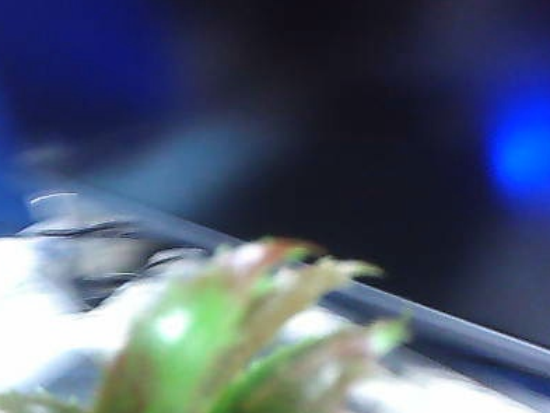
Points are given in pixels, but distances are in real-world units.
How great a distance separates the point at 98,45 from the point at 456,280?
10.23 inches

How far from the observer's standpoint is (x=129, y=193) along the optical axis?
472mm

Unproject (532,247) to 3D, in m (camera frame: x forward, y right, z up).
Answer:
(0.284, 0.111, -0.018)

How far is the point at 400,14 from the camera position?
0.874ft

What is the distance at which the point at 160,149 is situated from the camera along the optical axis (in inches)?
16.49

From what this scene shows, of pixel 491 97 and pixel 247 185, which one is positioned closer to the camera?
pixel 491 97

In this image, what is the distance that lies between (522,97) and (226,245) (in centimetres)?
22.8

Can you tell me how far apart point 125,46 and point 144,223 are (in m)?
0.144

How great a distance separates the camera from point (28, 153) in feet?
1.779

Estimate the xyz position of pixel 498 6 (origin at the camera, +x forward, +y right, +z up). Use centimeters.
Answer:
(24.1, 8.2, 7.3)

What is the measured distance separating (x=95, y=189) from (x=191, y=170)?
12.8 cm

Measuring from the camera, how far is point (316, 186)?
34.7cm

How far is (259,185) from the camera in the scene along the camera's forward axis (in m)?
0.376

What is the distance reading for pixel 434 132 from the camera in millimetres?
284

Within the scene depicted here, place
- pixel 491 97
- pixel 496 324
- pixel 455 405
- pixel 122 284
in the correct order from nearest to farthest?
pixel 491 97, pixel 496 324, pixel 455 405, pixel 122 284

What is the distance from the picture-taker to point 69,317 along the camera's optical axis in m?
0.683

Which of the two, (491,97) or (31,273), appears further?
(31,273)

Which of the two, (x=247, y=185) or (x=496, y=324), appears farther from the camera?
(x=247, y=185)

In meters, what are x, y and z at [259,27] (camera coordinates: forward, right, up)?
(0.315, -0.008, 0.088)

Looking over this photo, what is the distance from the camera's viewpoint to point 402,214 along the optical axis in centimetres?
32.0

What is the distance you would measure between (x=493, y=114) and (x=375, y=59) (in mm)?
55

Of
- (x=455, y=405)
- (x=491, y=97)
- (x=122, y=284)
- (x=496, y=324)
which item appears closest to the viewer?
(x=491, y=97)

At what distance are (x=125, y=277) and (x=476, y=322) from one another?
406 millimetres
